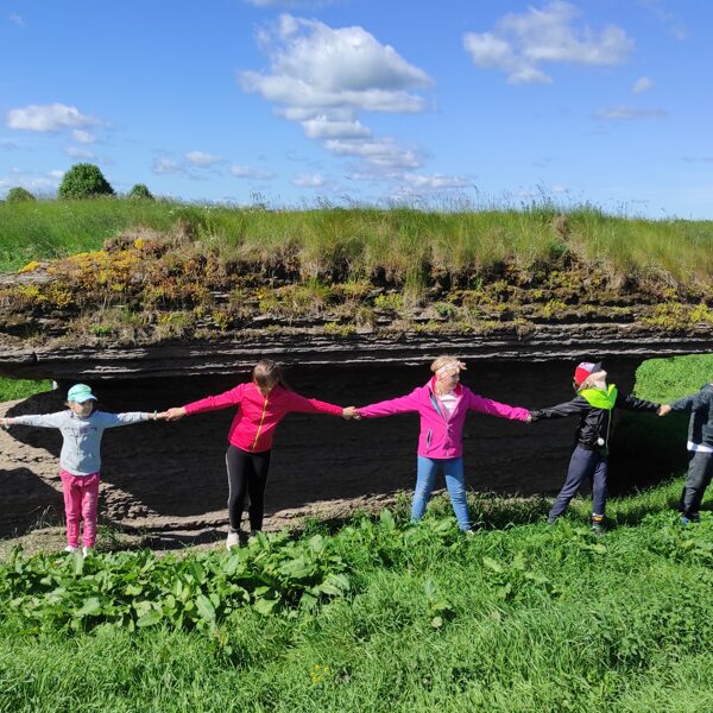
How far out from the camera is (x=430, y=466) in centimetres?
650

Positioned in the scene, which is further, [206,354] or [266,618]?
[206,354]

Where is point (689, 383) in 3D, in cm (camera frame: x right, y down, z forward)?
(740, 59, 1527)

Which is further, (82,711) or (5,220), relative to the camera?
(5,220)

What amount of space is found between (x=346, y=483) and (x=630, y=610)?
3678 mm

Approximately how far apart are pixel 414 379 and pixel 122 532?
3485 mm

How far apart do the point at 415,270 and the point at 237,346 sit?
86.0 inches

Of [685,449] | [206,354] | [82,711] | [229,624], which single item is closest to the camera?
[82,711]

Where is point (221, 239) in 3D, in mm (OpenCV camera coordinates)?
(-1452, -1260, 7406)

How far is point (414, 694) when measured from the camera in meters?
3.97

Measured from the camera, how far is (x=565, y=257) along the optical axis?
8.27 m

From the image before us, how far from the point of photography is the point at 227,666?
4215mm

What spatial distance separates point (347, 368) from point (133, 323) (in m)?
2.25

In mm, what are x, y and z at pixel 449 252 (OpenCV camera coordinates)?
(1063, -1185, 7840)

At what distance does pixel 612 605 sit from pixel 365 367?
356cm

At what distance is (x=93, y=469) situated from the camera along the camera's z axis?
6348 mm

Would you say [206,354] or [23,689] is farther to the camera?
[206,354]

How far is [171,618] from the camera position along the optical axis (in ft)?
14.9

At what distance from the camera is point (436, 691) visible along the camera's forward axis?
3963 mm

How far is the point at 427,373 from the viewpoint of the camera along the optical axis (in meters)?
7.70

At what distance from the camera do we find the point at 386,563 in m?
5.56

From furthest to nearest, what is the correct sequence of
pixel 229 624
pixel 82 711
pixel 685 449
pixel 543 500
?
pixel 685 449 → pixel 543 500 → pixel 229 624 → pixel 82 711

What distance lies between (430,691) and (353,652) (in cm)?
55
